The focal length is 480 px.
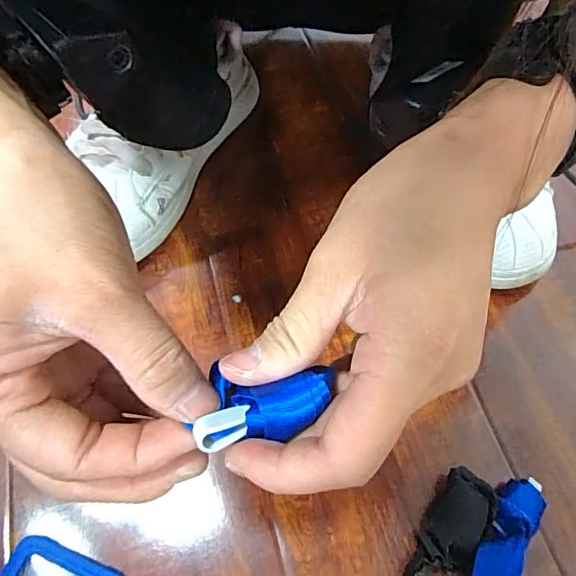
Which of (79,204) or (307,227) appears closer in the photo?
(79,204)

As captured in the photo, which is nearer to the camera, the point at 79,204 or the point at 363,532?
the point at 79,204

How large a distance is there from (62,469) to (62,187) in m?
0.082

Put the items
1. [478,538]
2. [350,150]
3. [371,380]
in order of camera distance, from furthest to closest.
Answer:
[350,150] > [478,538] > [371,380]

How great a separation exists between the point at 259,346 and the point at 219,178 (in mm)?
290

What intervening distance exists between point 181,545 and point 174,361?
7.46 inches

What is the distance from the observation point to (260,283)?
366mm

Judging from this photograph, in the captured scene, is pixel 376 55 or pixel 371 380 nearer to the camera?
pixel 371 380

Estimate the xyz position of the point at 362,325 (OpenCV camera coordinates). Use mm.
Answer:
(22, 11, 138)

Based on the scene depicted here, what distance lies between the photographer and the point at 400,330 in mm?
128

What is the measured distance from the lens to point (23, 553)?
0.297 m

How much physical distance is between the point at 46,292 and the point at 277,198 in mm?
279

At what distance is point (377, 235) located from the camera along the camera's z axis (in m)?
0.142

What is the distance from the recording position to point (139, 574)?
0.288m

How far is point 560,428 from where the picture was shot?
29.6 cm

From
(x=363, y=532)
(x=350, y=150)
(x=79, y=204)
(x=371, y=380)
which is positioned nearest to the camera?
(x=371, y=380)

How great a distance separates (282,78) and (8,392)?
404mm

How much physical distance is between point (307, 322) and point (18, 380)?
82 mm

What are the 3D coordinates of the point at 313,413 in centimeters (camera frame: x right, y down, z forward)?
(0.9, 3.8, 14.9)

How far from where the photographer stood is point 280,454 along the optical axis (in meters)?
0.138

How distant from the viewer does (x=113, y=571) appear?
0.950 feet

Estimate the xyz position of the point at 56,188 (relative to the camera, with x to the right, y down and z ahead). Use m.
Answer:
(-0.066, -0.029, 0.147)

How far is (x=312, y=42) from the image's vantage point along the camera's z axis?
19.30 inches
